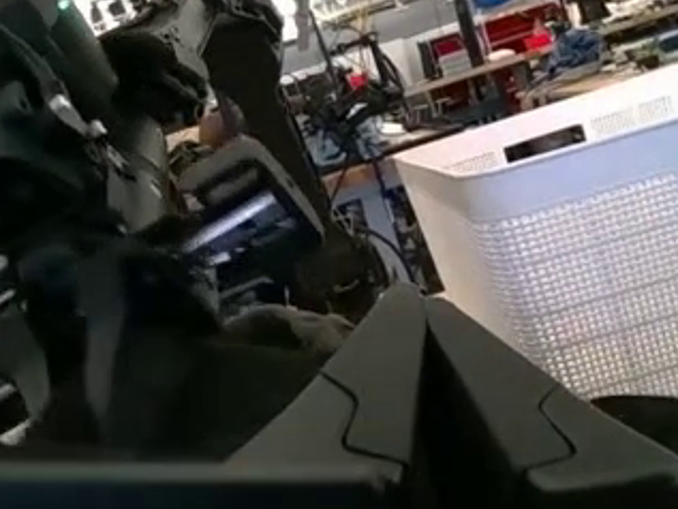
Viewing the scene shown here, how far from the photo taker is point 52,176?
0.796 feet

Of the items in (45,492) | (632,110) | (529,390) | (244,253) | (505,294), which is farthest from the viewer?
(632,110)

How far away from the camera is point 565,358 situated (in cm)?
35.5

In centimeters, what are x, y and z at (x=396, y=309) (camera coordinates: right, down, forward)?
(0.8, 0.8, 9.7)

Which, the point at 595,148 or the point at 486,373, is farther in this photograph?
the point at 595,148

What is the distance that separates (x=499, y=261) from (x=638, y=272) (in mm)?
71

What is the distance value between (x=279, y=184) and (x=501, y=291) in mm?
140

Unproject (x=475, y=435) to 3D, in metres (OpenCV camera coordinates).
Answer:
(0.014, 0.018, 0.072)

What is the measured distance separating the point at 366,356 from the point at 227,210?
0.193 meters

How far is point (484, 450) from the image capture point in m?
0.069

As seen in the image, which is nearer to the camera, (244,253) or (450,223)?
(244,253)

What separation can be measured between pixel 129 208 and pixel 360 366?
20.2cm

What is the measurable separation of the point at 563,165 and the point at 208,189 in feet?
0.553

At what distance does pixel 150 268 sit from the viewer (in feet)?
0.832

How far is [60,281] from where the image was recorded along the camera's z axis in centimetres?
24.9

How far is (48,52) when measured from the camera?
27.3 centimetres

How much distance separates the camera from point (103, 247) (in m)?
0.253

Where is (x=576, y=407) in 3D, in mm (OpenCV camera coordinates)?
(24, 15, 69)

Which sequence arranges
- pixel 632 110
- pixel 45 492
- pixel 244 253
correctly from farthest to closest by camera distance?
pixel 632 110
pixel 244 253
pixel 45 492

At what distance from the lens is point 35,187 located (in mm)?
244

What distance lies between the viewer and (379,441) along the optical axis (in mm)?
62

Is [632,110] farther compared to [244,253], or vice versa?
[632,110]
